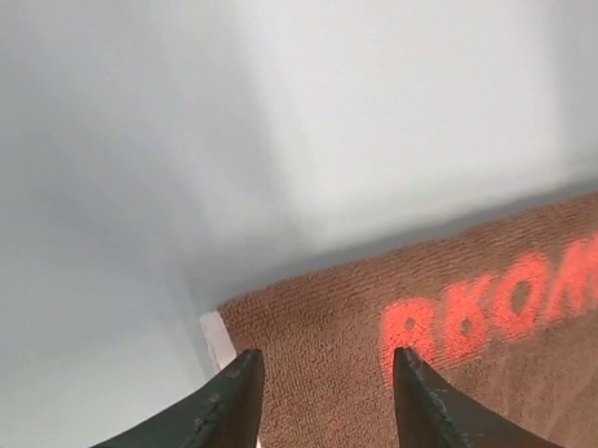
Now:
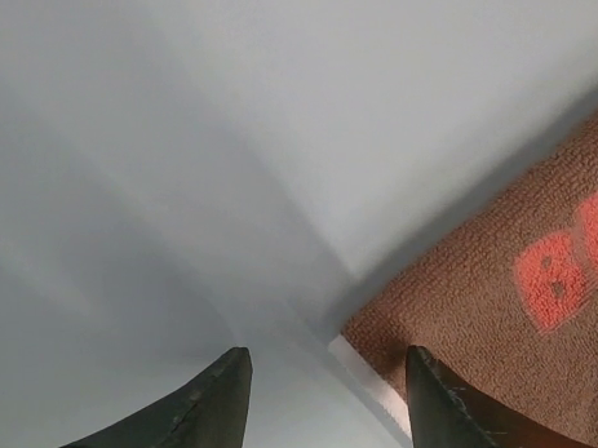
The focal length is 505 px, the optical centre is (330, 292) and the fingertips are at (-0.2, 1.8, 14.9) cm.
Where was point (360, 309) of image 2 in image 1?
[242, 294]
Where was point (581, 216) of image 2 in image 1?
[448, 296]
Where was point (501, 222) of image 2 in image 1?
[386, 269]
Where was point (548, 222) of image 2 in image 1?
[421, 286]
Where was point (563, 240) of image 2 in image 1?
[428, 310]
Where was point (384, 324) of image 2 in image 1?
[258, 312]
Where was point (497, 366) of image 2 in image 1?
[341, 400]
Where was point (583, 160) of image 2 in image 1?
[462, 250]
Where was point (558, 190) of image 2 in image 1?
[437, 264]
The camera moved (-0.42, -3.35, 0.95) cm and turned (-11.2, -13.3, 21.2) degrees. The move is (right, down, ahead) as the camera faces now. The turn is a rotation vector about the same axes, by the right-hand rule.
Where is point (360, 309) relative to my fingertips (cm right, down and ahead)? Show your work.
Same point in image 1: (242, 294)
Lens distortion: small
Corrected for the turn = (242, 294) rotated by (11.2, 13.3, -21.2) degrees = (346, 207)
Parallax in y = 207 − 309 = -102 px
Pixels from centre = 207 − 292 = -85 px
Depth = (focal length × move down − pixels from centre × move ahead) / parallax = (505 × (-3.35) − (-85) × 0.95) / (-102) = (-1691.75 − (-80.75)) / (-102) = -1611 / (-102) = 15.8 cm
Right of the camera = (x − centre x) × depth / focal length = (360 − 330) × 15.8 / 505 = 0.9 cm
Down from the camera = (y − centre y) × depth / focal length = (309 − 292) × 15.8 / 505 = 0.5 cm
From the fingertips = (right, down, depth) − fingertips = (0.9, 0.5, 15.8) − (-0.2, 1.8, 14.9) = (1.1, -1.3, 0.9) cm
Between the fingers? maybe
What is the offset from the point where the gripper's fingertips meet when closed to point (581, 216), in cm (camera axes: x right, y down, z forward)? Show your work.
Same point in image 1: (448, 296)
Lens distortion: small
Corrected for the turn = (448, 296) rotated by (11.2, 13.3, -21.2) degrees = (557, 122)
Parallax in y = 122 − 216 = -94 px
Pixels from centre = 122 − 292 = -170 px
Depth = (focal length × move down − pixels from centre × move ahead) / parallax = (505 × (-3.35) − (-170) × 0.95) / (-94) = (-1691.75 − (-161.5)) / (-94) = -1530.25 / (-94) = 16.3 cm
Right of the camera = (x − centre x) × depth / focal length = (581 − 330) × 16.3 / 505 = 8.1 cm
Down from the camera = (y − centre y) × depth / focal length = (216 − 292) × 16.3 / 505 = -2.5 cm
From the fingertips = (right, down, depth) − fingertips = (8.1, -2.5, 16.3) − (-0.2, 1.8, 14.9) = (8.3, -4.3, 1.4) cm
Between the fingers? no
